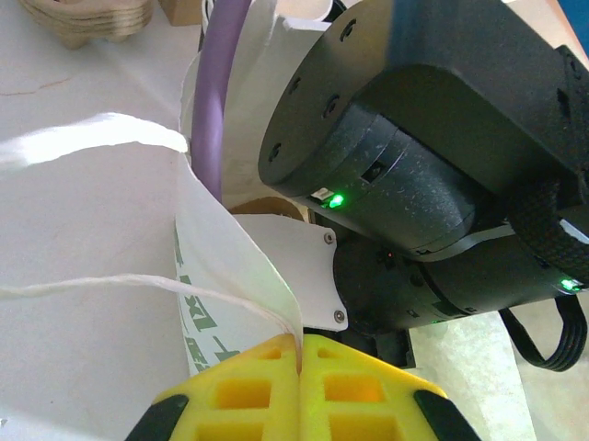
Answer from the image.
Of pixel <40, 292> and pixel <450, 386>, the more remote from the camera is pixel <40, 292>.
The z-distance from the camera to pixel <224, 402> is 69 millimetres.
Pixel <418, 91> sits 74 millimetres from the camera.
